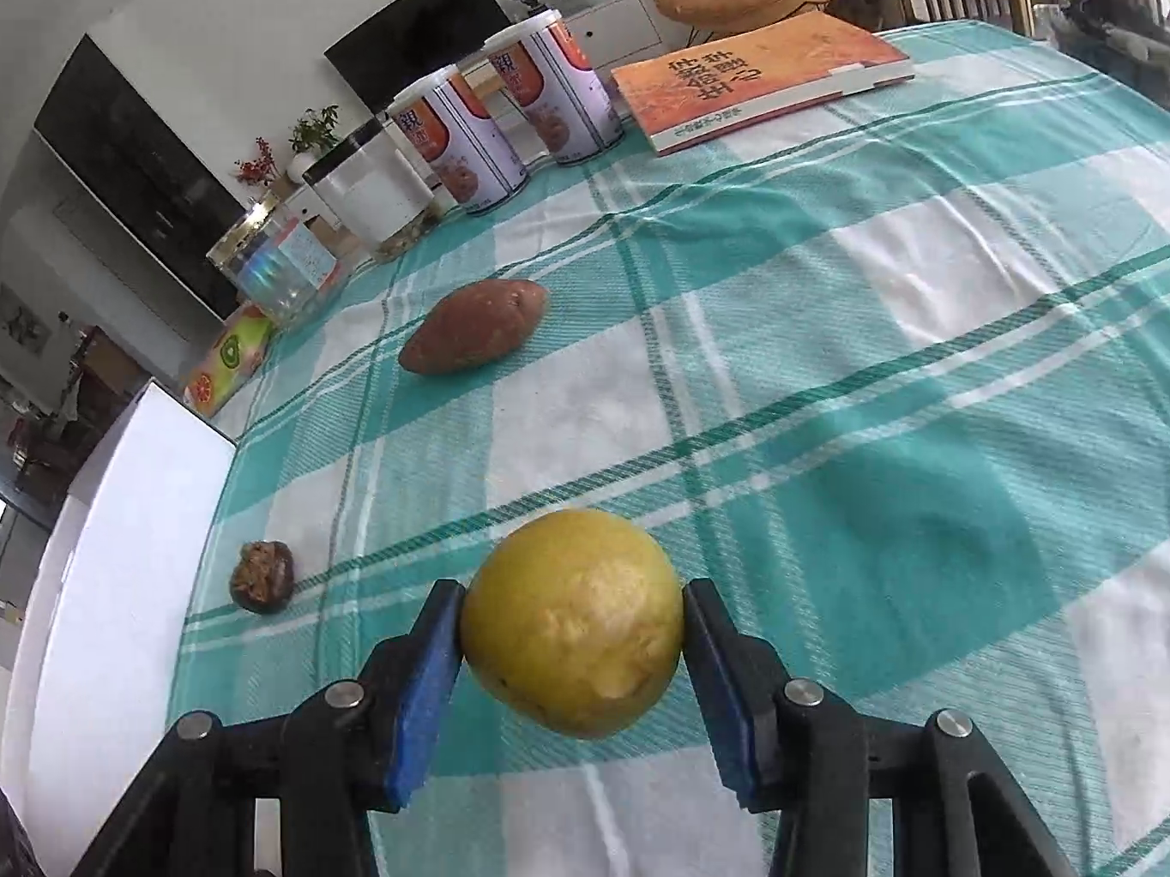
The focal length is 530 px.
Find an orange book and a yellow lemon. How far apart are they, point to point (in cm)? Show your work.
Orange book: at (761, 78), depth ≈ 27.2 cm
Yellow lemon: at (574, 633), depth ≈ 9.3 cm
Offset across the image ≈ 31.5 cm
Depth offset = 27.2 − 9.3 = 17.9 cm
Total distance = √(offset across the image² + depth offset²) = √(31.5² + 17.9²) = 36.2 cm
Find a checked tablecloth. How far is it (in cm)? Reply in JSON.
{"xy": [864, 399], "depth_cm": 15.4}
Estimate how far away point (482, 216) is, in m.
0.387
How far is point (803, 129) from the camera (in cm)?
25.6
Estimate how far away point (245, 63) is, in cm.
182.3
